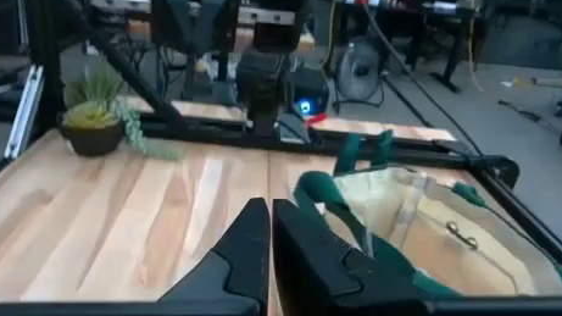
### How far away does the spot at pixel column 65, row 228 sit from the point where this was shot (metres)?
approximately 0.429 m

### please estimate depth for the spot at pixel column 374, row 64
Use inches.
approximately 140.2 in

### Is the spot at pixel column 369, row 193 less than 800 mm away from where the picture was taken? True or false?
true

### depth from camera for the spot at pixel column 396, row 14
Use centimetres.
approximately 421.2 cm

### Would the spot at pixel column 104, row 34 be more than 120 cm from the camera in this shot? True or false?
false

